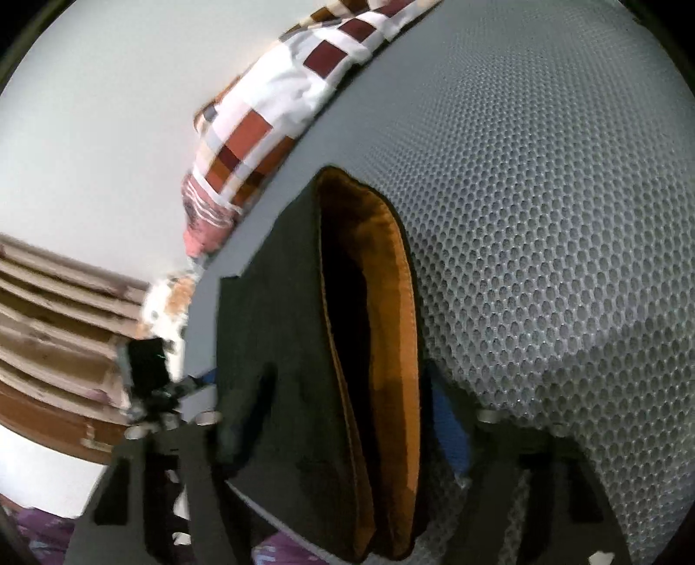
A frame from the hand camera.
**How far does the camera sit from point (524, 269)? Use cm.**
~9.8 cm

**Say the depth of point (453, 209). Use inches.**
~5.3 in

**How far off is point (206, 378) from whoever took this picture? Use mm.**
~312 mm

